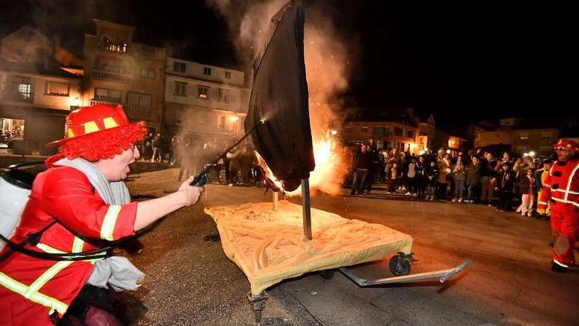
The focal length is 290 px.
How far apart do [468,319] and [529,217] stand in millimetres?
7991

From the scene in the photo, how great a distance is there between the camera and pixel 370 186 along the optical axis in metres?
12.7

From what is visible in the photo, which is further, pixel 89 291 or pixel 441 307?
pixel 441 307

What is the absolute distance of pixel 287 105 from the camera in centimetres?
319

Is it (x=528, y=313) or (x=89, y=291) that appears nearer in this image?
(x=89, y=291)

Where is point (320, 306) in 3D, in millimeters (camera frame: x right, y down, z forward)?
(355, 1666, 3367)

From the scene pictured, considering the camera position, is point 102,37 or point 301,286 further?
point 102,37

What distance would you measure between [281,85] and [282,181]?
121 centimetres

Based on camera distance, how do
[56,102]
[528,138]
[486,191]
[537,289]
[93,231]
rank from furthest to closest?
[528,138] → [56,102] → [486,191] → [537,289] → [93,231]

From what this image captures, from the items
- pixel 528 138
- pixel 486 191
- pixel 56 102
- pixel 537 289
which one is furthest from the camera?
pixel 528 138

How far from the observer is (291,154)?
3.35m

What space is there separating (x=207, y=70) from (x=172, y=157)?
61.6 feet

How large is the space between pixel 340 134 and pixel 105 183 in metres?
12.7

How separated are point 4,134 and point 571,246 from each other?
1578 inches

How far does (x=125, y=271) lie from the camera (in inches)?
79.7

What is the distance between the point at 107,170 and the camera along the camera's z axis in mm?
1943

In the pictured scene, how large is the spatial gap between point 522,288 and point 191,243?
5220 mm

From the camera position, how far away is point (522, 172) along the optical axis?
973 cm

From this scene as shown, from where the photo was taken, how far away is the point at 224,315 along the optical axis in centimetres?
313

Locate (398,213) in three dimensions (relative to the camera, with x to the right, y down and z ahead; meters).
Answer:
(3.20, 1.49, 8.53)

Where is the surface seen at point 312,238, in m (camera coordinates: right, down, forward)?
(0.31, 1.01, 3.87)

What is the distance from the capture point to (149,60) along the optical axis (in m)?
31.5

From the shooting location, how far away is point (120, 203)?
2195mm
